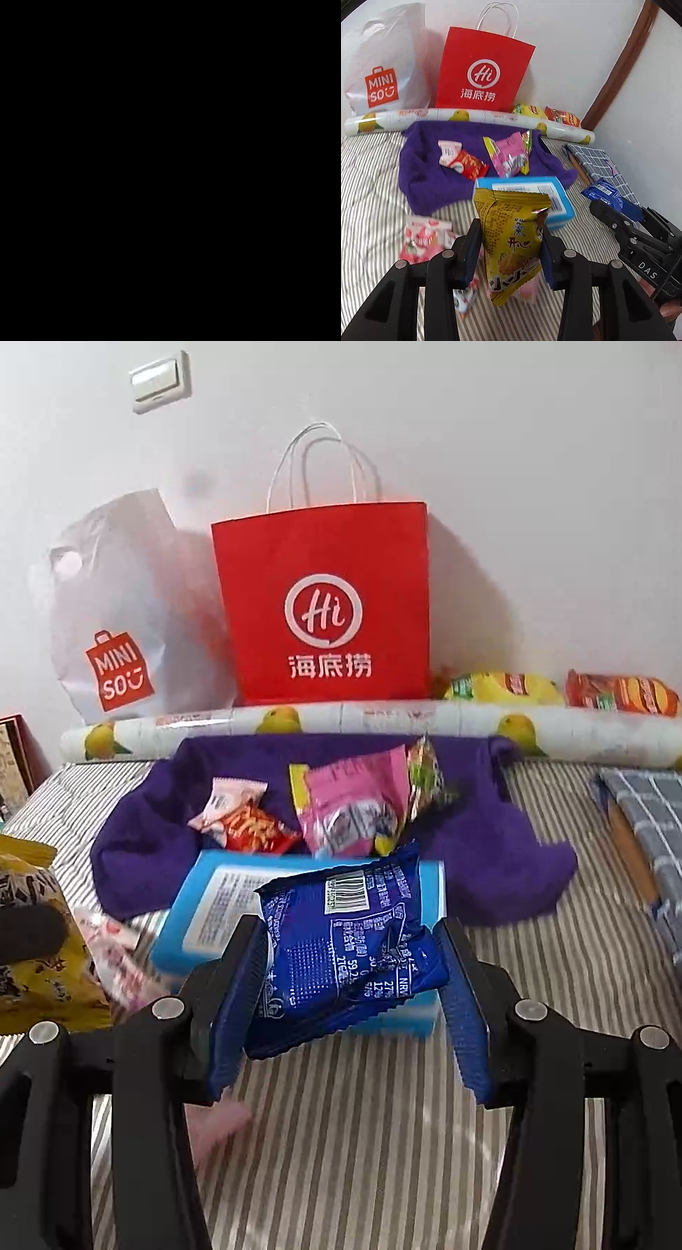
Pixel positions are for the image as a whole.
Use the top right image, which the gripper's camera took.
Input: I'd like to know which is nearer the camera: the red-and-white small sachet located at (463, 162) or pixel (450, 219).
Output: pixel (450, 219)
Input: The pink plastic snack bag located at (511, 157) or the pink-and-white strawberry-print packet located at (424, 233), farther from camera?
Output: the pink plastic snack bag
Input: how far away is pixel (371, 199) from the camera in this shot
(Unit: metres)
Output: 0.196 metres
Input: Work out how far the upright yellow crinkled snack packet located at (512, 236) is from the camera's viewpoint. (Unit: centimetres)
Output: 8.6 centimetres
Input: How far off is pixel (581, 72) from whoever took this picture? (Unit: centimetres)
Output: 53.3 centimetres
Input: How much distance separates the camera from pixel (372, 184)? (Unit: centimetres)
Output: 21.5 centimetres
